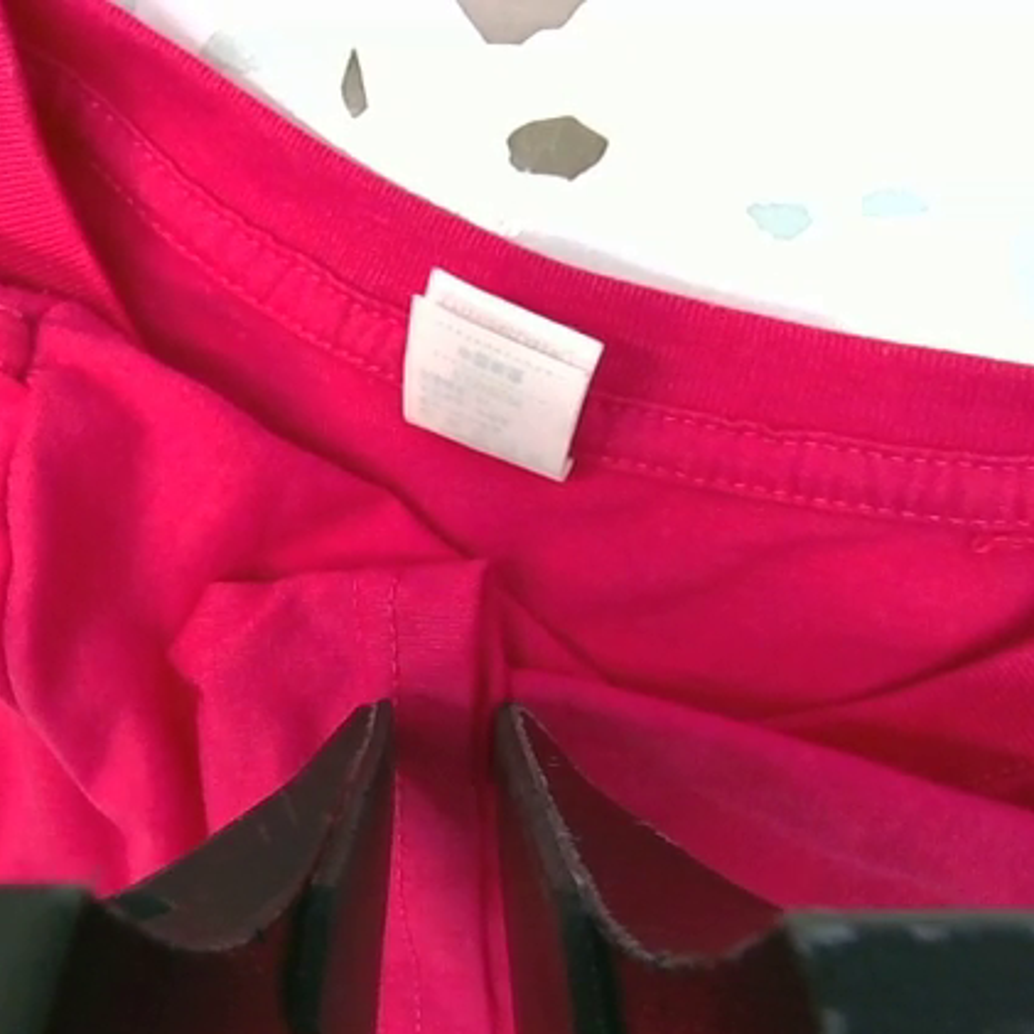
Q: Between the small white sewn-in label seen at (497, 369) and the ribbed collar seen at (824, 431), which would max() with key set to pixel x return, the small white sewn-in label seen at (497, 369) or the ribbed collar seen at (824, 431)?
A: the ribbed collar
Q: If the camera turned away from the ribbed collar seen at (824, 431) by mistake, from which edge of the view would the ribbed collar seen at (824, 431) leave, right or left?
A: right
